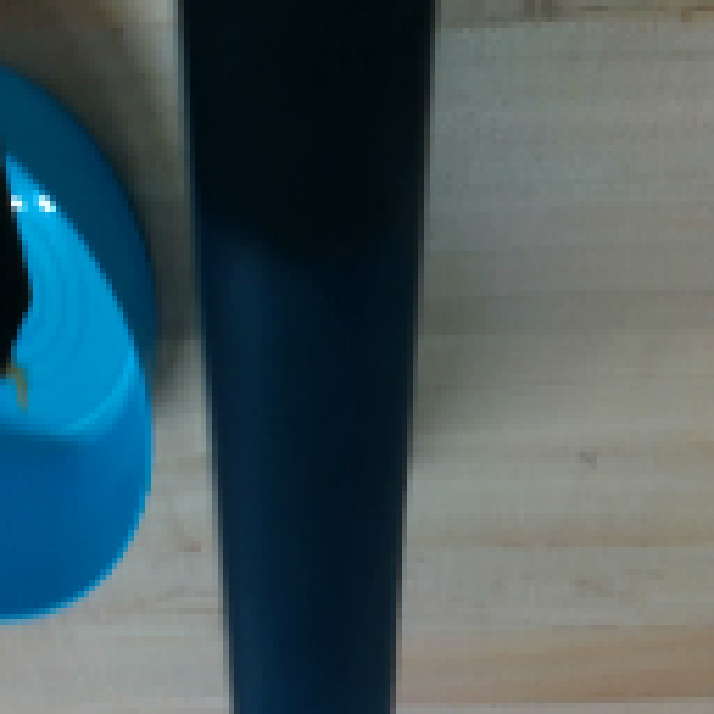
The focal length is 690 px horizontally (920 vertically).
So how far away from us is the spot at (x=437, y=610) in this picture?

27.2 centimetres

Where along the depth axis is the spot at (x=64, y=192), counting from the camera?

16.3 centimetres

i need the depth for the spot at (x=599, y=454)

23.8 centimetres

